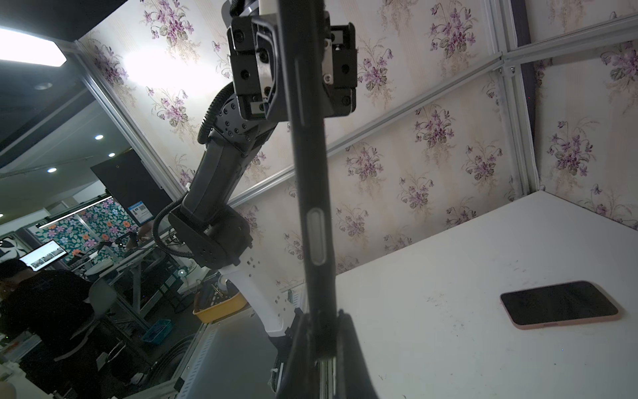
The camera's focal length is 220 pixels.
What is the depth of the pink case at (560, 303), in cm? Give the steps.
Real span: about 7.7 cm
Endpoints: (558, 284), (563, 325)
Apparent span = sqrt((563 - 558)^2 + (325 - 284)^2) = 41 px
Distance from the camera = focal length * real span / apparent span = 220 * 7.7 / 41 = 41.3 cm
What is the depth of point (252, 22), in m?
0.168
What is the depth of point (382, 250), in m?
0.837
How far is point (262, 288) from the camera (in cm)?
48.4
